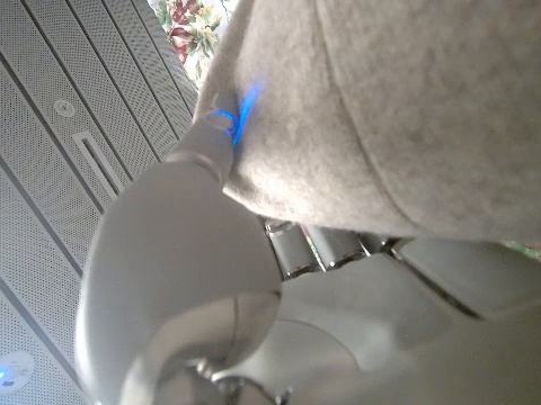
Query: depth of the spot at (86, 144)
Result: about 101.9 cm
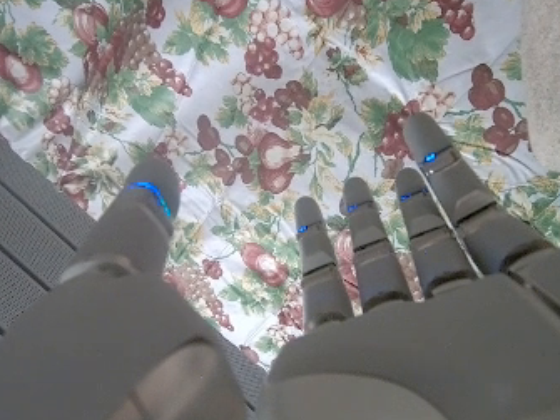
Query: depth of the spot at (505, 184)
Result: about 52.4 cm
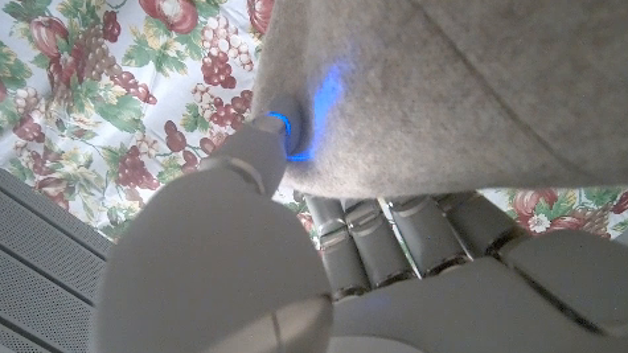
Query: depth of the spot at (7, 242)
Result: about 114.6 cm
